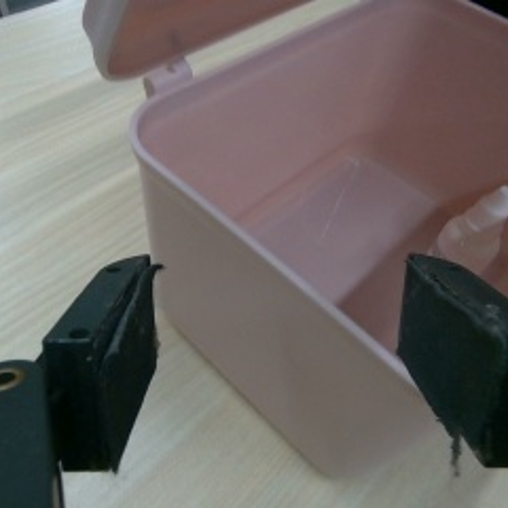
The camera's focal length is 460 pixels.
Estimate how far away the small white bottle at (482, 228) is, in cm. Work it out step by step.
Actual size ≈ 2.5 cm
Opposite edges: (459, 214), (500, 240)
Apparent size = sqrt((500 - 459)^2 + (240 - 214)^2) = 49 px
Depth = focal length * actual size / apparent size = 460 * 2.5 / 49 = 23.5 cm
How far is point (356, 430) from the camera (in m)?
0.168
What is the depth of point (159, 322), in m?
0.262
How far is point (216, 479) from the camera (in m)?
0.217
